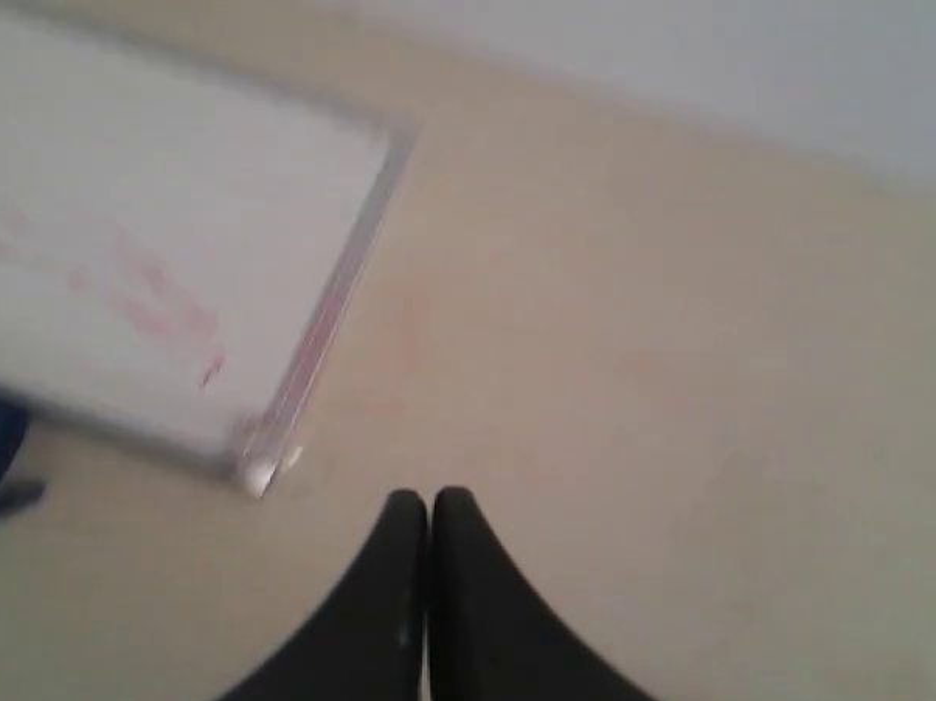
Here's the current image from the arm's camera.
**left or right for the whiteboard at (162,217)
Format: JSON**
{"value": "left"}

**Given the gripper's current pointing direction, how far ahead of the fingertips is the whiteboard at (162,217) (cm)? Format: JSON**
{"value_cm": 39.2}

